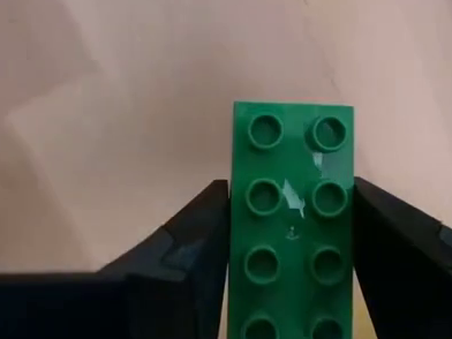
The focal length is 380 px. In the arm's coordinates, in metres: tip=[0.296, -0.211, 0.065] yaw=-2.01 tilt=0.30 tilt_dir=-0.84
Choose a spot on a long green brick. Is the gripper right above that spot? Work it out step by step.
Long green brick: at (291, 218)
Where the gripper would land: (283, 202)
Error right in the picture ≈ -0.001 m
Error up in the picture ≈ 0.000 m
Picture right, in the arm's axes = (cos(yaw), sin(yaw)) = (cos(-2.01), sin(-2.01)) = (-0.425, -0.905)
Picture up, in the arm's axes = (-sin(yaw), cos(yaw)) = (0.905, -0.425)
Move = error right * picture right + error up * picture up = -0.001 * (-0.425, -0.905) + 0.000 * (0.905, -0.425) = (0.000, 0.001) m
Goal = tip + move = (0.296, -0.211) + (0.000, 0.001) = (0.296, -0.210) m
Distance to move = sqrt(0.000^2 + 0.001^2) = 0.001 m
Lined up (within 0.02 m)? 0.001 < 0.02, so yes
